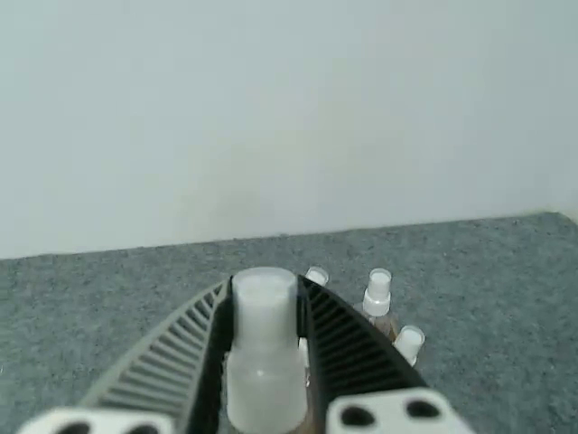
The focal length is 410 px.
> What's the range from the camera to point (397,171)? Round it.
The distance from the camera to point (397,171) comes out to 57 cm.
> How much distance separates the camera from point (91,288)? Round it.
The scene depth at point (91,288) is 47 cm.
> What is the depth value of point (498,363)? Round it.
The distance between the lens and point (498,363) is 42 cm.
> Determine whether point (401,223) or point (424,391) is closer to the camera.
Measured from the camera, the closer of point (401,223) and point (424,391) is point (424,391).
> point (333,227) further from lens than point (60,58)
Yes.
